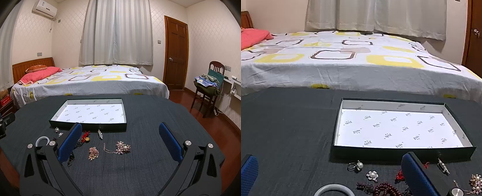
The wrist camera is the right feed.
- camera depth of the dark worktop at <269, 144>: 0.357 m.
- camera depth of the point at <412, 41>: 1.934 m.
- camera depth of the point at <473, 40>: 1.992 m.
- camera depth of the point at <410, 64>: 0.776 m.
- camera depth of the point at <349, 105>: 0.522 m.
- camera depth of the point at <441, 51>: 2.107 m.
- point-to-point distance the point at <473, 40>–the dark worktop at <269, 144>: 2.567 m.
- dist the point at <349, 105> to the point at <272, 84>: 0.422 m.
